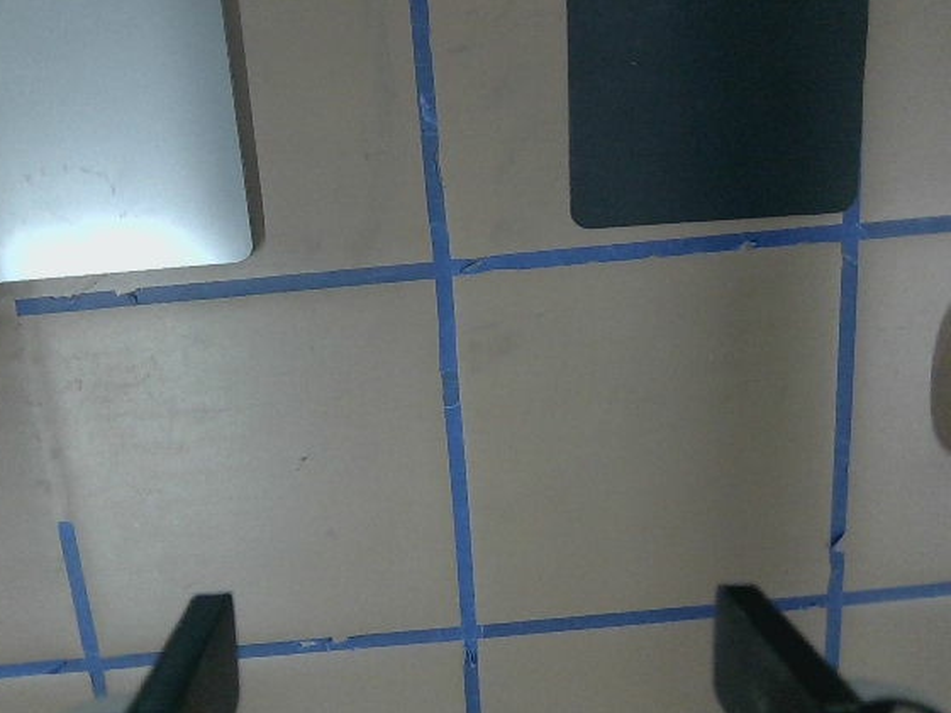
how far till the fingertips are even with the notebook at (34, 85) Approximately 0.28 m.
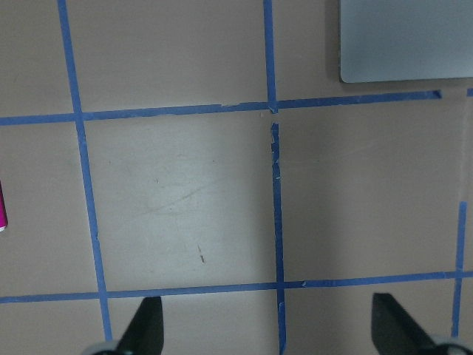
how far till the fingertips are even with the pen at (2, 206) Approximately 0.28 m.
